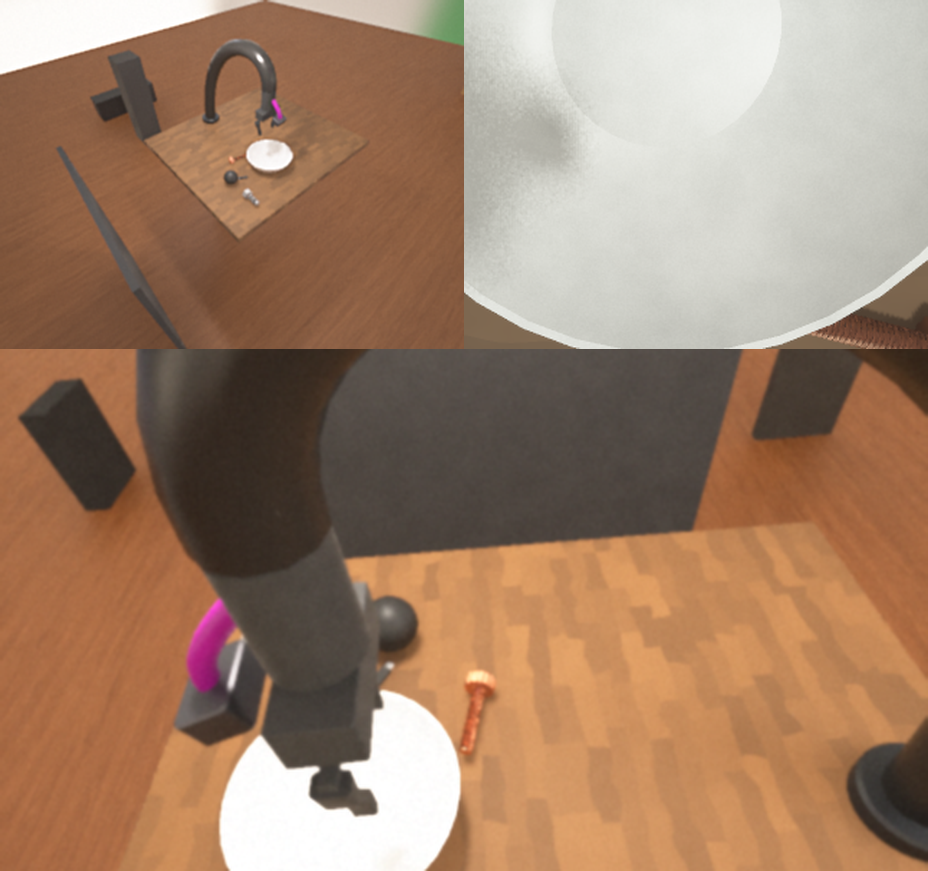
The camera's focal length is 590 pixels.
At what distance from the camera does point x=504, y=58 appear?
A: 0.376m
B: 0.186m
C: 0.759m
B
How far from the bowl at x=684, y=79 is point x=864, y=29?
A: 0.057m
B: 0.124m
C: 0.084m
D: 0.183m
A
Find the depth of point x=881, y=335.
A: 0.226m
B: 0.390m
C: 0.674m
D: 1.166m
A
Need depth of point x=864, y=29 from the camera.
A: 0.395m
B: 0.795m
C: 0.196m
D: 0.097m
C
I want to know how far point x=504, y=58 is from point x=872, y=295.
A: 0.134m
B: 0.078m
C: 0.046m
A
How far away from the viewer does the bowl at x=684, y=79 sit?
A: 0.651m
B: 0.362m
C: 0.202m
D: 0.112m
C
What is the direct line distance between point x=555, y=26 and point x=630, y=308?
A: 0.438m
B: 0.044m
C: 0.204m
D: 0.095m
D
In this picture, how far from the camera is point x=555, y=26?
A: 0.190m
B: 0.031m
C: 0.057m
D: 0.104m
A
